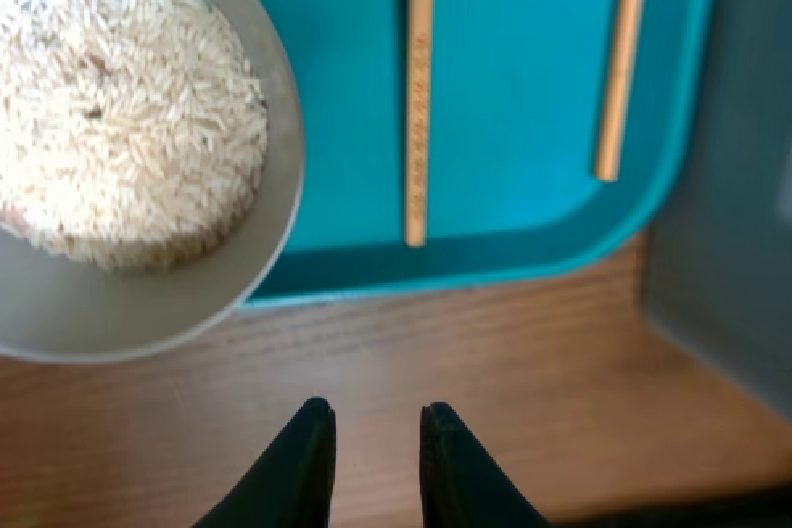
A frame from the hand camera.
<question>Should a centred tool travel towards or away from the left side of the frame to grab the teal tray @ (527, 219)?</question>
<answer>away from</answer>
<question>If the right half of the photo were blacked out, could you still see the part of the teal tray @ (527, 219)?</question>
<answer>no</answer>
